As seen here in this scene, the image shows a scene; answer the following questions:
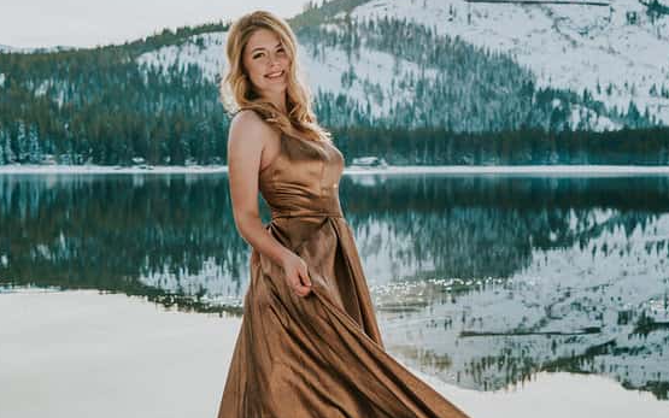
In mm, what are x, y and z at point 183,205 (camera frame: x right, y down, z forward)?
(-7166, -172, 48941)

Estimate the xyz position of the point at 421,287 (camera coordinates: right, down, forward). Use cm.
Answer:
(164, 152, 2029)

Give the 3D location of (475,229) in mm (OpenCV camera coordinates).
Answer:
(4659, 706, 35566)

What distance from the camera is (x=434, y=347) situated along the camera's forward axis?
13.8 m

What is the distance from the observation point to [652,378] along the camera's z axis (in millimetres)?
12246

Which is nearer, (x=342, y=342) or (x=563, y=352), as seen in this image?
(x=342, y=342)

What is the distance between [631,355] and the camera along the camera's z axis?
1367 cm

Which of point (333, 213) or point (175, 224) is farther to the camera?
point (175, 224)

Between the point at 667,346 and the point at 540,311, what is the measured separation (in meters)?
3.17

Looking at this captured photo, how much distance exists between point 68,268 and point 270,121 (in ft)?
61.5

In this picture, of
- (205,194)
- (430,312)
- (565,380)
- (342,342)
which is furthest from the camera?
(205,194)

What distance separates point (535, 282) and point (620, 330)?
5671 millimetres

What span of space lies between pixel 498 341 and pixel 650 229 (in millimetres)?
23102

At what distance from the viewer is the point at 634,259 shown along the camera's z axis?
26.2 metres

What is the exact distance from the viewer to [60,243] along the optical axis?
28791 mm

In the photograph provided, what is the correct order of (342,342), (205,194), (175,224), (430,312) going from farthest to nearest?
(205,194) → (175,224) → (430,312) → (342,342)

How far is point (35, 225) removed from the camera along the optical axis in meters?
35.8

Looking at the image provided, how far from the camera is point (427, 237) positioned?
31.7 metres

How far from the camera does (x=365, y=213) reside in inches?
1691

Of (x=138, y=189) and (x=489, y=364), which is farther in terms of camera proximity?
(x=138, y=189)

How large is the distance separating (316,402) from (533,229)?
31133mm

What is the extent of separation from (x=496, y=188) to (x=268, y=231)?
72.8 m

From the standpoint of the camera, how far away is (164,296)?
1871 centimetres
